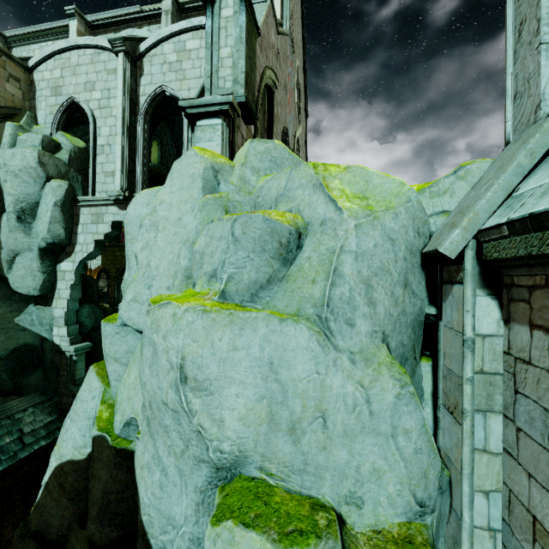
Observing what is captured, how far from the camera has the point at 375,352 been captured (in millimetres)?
3039

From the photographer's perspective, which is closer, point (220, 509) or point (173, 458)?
point (220, 509)

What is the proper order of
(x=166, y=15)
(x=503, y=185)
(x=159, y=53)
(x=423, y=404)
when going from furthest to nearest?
(x=166, y=15)
(x=159, y=53)
(x=423, y=404)
(x=503, y=185)

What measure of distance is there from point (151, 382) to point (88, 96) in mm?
14719

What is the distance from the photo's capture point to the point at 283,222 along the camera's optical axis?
10.9ft

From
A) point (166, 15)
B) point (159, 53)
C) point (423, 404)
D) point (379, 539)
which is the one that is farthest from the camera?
point (166, 15)

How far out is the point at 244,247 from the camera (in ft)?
11.0

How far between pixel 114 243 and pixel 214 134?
29522 millimetres

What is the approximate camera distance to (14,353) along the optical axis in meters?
11.5

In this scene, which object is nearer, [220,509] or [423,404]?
[220,509]

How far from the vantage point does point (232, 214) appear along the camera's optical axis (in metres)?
3.48

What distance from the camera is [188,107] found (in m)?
5.79

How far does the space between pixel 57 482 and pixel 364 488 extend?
6.18m

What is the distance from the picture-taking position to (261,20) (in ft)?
27.1

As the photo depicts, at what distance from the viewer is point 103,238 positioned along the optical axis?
11.8m

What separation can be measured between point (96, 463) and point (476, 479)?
572cm

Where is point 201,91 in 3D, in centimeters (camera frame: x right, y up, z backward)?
(-169, 422, -632)

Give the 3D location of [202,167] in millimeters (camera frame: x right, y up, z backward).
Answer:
(-1305, 1923, -4941)

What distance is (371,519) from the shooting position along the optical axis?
2674mm

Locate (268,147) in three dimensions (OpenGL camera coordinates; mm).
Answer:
(-125, 2460, -5336)

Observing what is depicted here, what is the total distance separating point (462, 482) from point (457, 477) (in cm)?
21

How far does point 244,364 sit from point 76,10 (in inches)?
898
